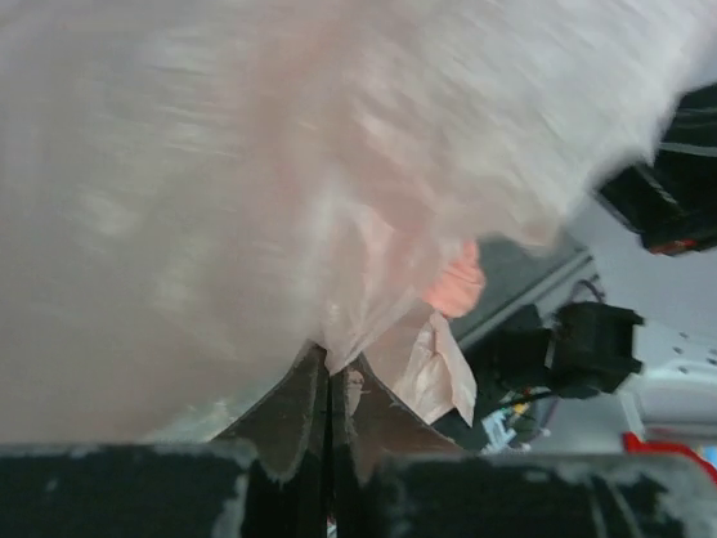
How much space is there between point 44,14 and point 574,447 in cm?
72.4

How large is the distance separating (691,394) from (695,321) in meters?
0.310

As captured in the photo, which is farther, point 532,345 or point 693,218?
point 532,345

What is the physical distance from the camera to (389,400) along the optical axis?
0.093 m

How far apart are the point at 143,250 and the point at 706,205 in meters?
0.303

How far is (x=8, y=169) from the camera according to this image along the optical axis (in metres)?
0.313

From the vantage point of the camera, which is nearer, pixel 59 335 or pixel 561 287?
pixel 59 335

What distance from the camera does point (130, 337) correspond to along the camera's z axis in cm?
32.8

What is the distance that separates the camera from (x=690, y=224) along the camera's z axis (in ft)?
0.895

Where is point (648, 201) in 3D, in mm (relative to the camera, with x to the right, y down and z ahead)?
(139, -33, 272)

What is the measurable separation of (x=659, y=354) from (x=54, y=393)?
19.33 inches

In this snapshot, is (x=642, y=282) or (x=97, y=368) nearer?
(x=97, y=368)

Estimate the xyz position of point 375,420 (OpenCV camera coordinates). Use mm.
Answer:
(2, 23, 84)

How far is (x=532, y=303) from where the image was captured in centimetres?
71.3

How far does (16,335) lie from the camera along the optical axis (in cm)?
30.7

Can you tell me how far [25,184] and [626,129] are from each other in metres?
0.314

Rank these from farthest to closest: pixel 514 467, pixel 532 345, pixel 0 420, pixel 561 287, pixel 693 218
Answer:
pixel 561 287
pixel 532 345
pixel 0 420
pixel 693 218
pixel 514 467

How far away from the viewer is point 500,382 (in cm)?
60.8

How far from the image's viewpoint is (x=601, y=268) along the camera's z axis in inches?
33.57

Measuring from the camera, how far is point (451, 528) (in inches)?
1.18

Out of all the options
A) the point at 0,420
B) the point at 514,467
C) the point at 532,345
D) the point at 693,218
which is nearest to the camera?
the point at 514,467

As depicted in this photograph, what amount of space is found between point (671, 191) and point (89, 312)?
31.7cm

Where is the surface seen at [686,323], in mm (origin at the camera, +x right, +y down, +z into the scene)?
(459, 77, 792)
